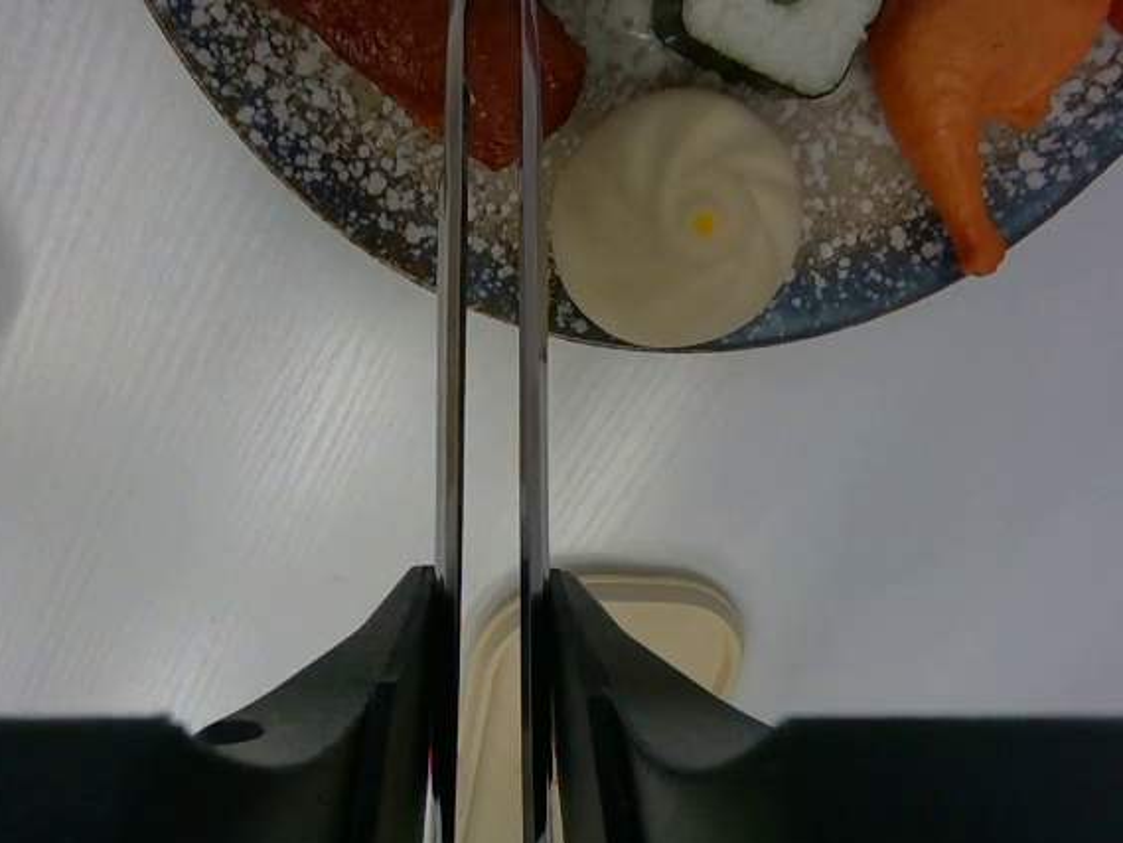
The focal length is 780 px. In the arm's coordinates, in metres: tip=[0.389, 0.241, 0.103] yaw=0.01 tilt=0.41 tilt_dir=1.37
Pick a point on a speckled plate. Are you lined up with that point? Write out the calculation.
Speckled plate: at (354, 158)
Spot straight below the gripper: (466, 414)
Offset right in the picture ~ -0.025 m
Offset up in the picture ~ 0.070 m
Picture right, in the arm's axes = (cos(yaw), sin(yaw)) = (cos(0.01), sin(0.01)) = (1.000, 0.010)
Picture up, in the arm's axes = (-sin(yaw), cos(yaw)) = (-0.010, 1.000)
Move = offset right * picture right + offset up * picture up = -0.025 * (1.000, 0.010) + 0.070 * (-0.010, 1.000) = (-0.026, 0.070) m
Goal = tip + move = (0.389, 0.241) + (-0.026, 0.070) = (0.363, 0.311) m
Distance to move = sqrt((-0.026)**2 + 0.070**2) = 0.075 m
Lined up (within 0.02 m)? 0.075 >= 0.02, so no
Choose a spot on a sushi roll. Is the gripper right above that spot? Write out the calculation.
Sushi roll: at (768, 30)
Spot straight below the gripper: (466, 414)
Offset right in the picture ~ 0.065 m
Offset up in the picture ~ 0.095 m
Picture right, in the arm's axes = (cos(yaw), sin(yaw)) = (cos(0.01), sin(0.01)) = (1.000, 0.010)
Picture up, in the arm's axes = (-sin(yaw), cos(yaw)) = (-0.010, 1.000)
Move = offset right * picture right + offset up * picture up = 0.065 * (1.000, 0.010) + 0.095 * (-0.010, 1.000) = (0.064, 0.096) m
Goal = tip + move = (0.389, 0.241) + (0.064, 0.096) = (0.453, 0.337) m
Distance to move = sqrt(0.064**2 + 0.096**2) = 0.115 m
Lined up (within 0.02 m)? 0.115 >= 0.02, so no
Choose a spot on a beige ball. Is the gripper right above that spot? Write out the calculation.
Beige ball: at (681, 218)
Spot straight below the gripper: (466, 414)
Offset right in the picture ~ 0.046 m
Offset up in the picture ~ 0.060 m
Picture right, in the arm's axes = (cos(yaw), sin(yaw)) = (cos(0.01), sin(0.01)) = (1.000, 0.010)
Picture up, in the arm's axes = (-sin(yaw), cos(yaw)) = (-0.010, 1.000)
Move = offset right * picture right + offset up * picture up = 0.046 * (1.000, 0.010) + 0.060 * (-0.010, 1.000) = (0.045, 0.060) m
Goal = tip + move = (0.389, 0.241) + (0.045, 0.060) = (0.434, 0.301) m
Distance to move = sqrt(0.045**2 + 0.060**2) = 0.075 m
Lined up (within 0.02 m)? 0.075 >= 0.02, so no
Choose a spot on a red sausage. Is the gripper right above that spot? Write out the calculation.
Red sausage: at (393, 40)
Spot straight below the gripper: (466, 414)
Offset right in the picture ~ -0.014 m
Offset up in the picture ~ 0.094 m
Picture right, in the arm's axes = (cos(yaw), sin(yaw)) = (cos(0.01), sin(0.01)) = (1.000, 0.010)
Picture up, in the arm's axes = (-sin(yaw), cos(yaw)) = (-0.010, 1.000)
Move = offset right * picture right + offset up * picture up = -0.014 * (1.000, 0.010) + 0.094 * (-0.010, 1.000) = (-0.015, 0.094) m
Goal = tip + move = (0.389, 0.241) + (-0.015, 0.094) = (0.374, 0.335) m
Distance to move = sqrt((-0.015)**2 + 0.094**2) = 0.095 m
Lined up (within 0.02 m)? 0.095 >= 0.02, so no
